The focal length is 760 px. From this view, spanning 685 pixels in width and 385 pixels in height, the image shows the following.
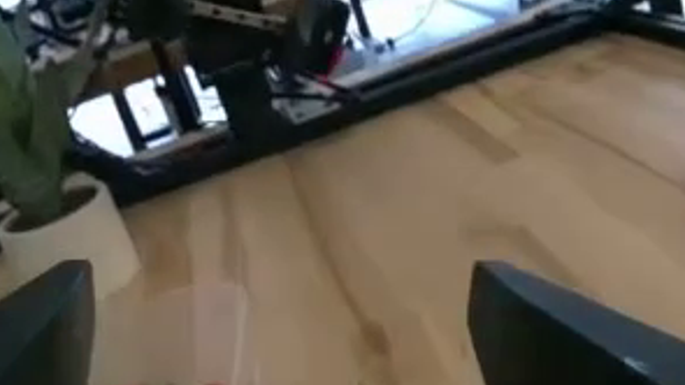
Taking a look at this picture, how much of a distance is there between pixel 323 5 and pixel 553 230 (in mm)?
238

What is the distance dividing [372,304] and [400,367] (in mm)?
65

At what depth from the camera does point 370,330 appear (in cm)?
43.5

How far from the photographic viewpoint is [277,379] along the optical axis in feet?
1.371

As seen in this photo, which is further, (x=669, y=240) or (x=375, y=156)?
(x=375, y=156)

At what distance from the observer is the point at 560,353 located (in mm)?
89

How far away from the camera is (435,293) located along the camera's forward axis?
1.484 ft

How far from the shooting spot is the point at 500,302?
0.338ft

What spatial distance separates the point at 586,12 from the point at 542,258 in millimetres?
429

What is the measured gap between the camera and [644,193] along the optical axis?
48.9cm

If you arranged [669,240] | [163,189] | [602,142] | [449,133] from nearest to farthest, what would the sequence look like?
[669,240], [602,142], [449,133], [163,189]

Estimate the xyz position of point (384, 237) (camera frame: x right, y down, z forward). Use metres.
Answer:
(0.027, 0.031, 0.530)

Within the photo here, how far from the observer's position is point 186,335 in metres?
0.421

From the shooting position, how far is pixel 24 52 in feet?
1.785

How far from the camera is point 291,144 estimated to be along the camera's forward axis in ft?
2.506

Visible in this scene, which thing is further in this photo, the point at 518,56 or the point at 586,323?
the point at 518,56

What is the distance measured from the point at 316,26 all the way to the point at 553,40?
31.3cm

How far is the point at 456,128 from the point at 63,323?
611 millimetres

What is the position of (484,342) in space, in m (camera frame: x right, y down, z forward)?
(0.019, 0.020, 0.108)

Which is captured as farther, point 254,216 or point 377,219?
point 254,216

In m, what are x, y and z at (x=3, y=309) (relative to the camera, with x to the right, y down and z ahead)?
(-0.038, 0.013, 0.082)

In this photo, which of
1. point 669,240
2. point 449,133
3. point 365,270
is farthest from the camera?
point 449,133

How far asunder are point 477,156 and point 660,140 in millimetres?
127
